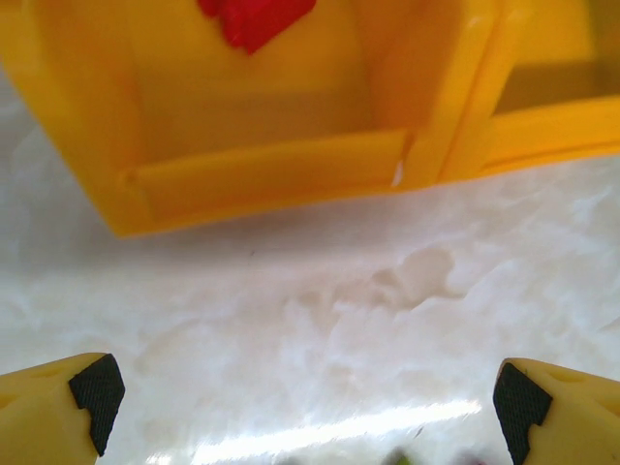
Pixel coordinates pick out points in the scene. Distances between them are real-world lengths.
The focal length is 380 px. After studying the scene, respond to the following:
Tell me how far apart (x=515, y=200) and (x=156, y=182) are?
165 mm

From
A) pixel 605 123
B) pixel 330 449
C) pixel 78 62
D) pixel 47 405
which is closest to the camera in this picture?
pixel 47 405

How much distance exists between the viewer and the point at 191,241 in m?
0.165

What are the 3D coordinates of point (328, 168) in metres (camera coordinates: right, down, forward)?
(0.009, -0.023, 0.132)

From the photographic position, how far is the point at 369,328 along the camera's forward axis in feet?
0.579

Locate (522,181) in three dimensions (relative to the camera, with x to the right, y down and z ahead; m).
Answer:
(0.109, -0.027, 0.187)

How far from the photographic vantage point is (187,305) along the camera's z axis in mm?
165

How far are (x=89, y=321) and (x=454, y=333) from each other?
16.5 cm

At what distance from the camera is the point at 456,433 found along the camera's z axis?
0.183m

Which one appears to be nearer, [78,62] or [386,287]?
[78,62]

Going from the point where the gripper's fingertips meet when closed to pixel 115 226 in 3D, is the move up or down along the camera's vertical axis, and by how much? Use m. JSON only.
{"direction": "up", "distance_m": 0.037}

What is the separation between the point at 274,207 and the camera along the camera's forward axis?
138mm

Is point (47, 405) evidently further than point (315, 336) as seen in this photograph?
No

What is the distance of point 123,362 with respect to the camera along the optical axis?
16.1 centimetres

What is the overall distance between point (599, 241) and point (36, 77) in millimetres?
241

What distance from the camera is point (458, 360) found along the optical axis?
0.599 feet

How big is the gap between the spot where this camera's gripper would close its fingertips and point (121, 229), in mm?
78

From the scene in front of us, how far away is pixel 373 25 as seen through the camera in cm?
15.5

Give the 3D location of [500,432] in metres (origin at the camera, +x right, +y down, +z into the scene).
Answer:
(0.097, 0.097, 0.186)

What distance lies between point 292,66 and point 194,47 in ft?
0.139

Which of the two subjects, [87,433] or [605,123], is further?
[605,123]

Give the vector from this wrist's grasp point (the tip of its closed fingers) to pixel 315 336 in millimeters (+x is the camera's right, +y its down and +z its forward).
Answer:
(5, 11, 79)

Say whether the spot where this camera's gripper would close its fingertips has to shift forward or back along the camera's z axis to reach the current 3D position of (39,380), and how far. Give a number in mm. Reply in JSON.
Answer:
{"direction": "back", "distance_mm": 19}

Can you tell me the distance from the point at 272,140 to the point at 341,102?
36 mm

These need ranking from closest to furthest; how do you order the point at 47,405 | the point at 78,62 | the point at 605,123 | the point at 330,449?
the point at 47,405 < the point at 78,62 < the point at 605,123 < the point at 330,449

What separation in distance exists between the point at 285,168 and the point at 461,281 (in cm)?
10.9

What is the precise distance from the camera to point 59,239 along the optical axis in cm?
15.8
